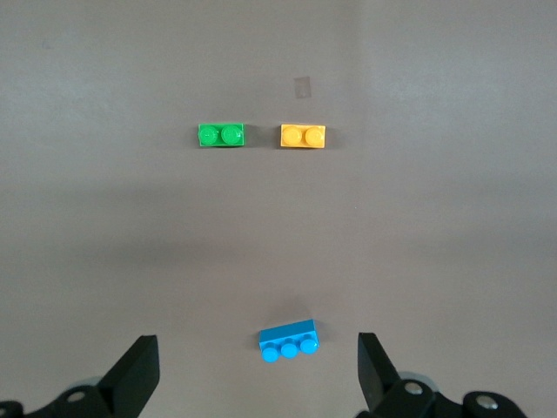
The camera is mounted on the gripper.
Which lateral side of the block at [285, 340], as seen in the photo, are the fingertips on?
Left
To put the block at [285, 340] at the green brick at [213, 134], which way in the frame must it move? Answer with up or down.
Up
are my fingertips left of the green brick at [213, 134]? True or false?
False
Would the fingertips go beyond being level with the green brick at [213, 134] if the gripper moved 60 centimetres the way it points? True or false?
True
